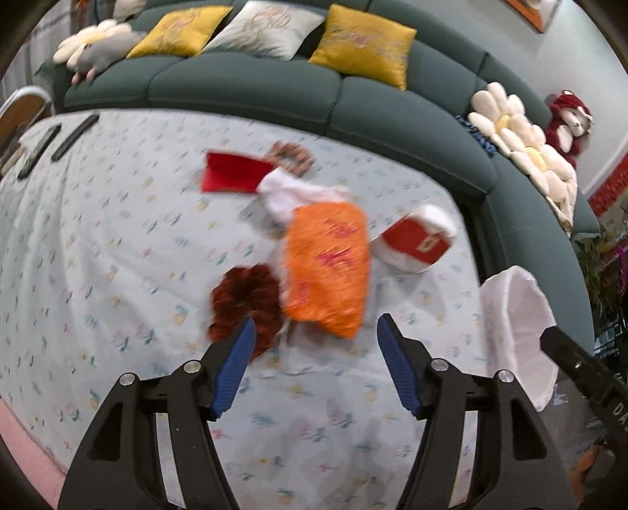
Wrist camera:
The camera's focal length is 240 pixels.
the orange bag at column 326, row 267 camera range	20.4 cm
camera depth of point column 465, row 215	104.9 cm
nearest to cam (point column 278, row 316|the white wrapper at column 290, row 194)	Point column 278, row 316
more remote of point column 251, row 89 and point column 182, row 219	Point column 251, row 89
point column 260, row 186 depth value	25.2 cm
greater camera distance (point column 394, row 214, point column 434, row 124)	Point column 434, row 124
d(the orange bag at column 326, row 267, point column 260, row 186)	11.9 cm
